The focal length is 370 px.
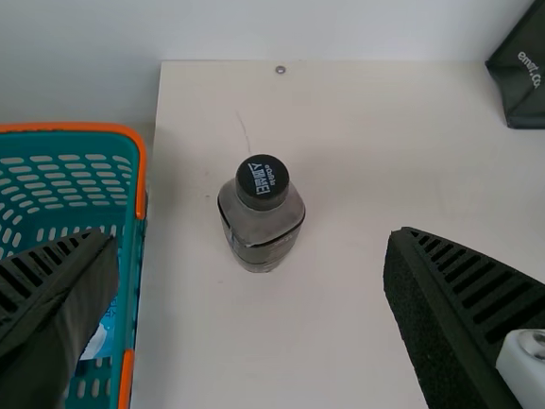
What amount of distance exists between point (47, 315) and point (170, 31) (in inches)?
19.09

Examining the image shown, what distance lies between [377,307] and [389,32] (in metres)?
0.366

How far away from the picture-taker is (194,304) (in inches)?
15.44

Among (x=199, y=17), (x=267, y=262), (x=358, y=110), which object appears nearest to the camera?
(x=267, y=262)

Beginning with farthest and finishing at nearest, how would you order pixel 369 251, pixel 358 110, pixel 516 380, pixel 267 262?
pixel 358 110 → pixel 369 251 → pixel 267 262 → pixel 516 380

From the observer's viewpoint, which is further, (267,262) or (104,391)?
(104,391)

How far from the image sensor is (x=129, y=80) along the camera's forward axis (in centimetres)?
55.5

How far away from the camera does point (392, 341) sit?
1.261ft

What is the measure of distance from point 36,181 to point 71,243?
471 mm

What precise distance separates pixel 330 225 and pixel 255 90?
0.219 m

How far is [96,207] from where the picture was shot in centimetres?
56.1

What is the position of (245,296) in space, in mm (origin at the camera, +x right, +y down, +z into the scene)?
(-29, 99, 398)

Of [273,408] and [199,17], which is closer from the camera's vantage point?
[273,408]

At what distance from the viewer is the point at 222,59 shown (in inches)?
20.80

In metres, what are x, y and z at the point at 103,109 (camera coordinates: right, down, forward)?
(-0.278, -0.157, 0.606)

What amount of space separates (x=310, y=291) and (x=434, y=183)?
8.43 inches

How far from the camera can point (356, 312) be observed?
15.59 inches

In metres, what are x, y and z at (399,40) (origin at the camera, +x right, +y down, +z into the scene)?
(0.178, -0.231, 0.514)

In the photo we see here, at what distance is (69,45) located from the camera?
49.3 centimetres

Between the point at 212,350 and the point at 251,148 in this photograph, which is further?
the point at 251,148

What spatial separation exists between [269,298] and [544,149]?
42.3cm

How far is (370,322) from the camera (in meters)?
0.392

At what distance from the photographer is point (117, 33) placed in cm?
48.1
